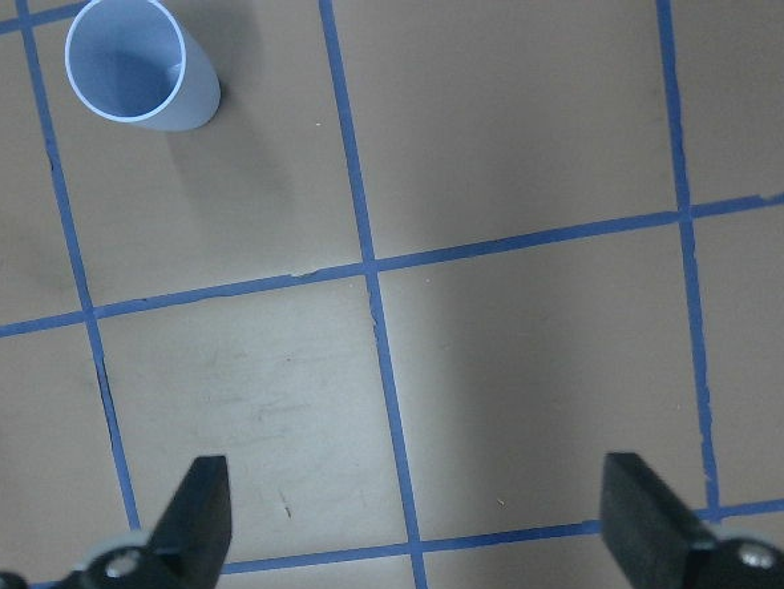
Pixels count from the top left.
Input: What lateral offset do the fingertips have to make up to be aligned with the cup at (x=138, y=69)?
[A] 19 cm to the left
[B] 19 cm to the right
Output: A
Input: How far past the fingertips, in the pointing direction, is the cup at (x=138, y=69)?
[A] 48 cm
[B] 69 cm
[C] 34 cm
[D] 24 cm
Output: C
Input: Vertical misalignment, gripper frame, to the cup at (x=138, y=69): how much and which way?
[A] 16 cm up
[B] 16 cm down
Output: A
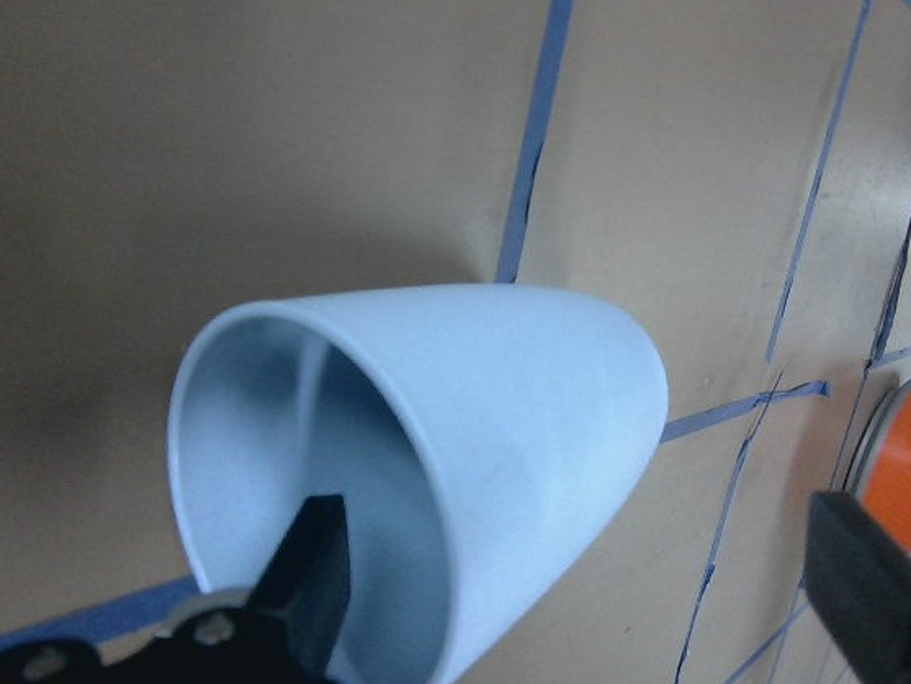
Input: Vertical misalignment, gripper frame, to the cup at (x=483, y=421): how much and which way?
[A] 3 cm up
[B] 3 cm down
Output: A
